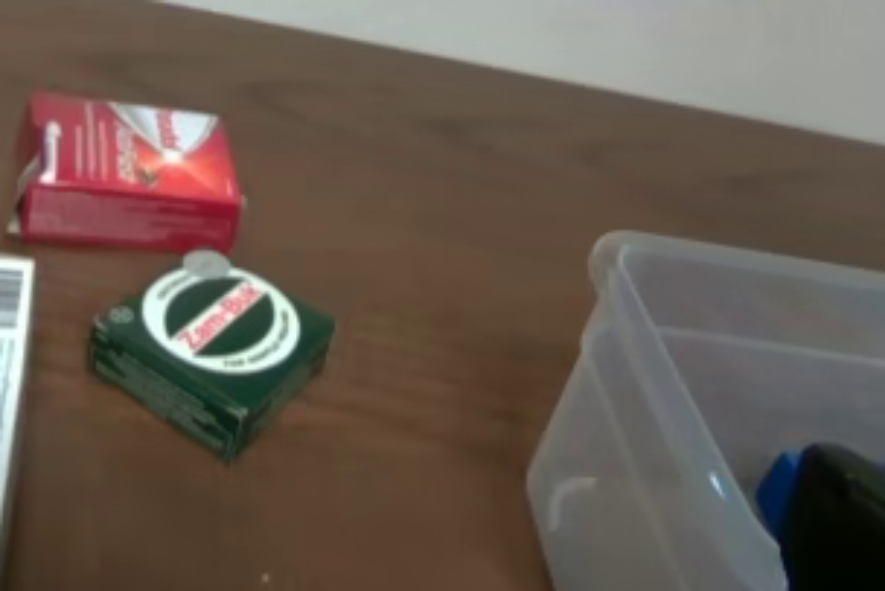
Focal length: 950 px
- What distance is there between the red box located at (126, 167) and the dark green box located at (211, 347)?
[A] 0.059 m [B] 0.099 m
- B
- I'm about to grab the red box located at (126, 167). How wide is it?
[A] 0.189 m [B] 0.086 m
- B
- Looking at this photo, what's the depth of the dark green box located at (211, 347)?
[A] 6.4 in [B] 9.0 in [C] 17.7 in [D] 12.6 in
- D
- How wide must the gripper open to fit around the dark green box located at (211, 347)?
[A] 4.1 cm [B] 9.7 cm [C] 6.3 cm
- C
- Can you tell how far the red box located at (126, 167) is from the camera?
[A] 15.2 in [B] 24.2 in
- A
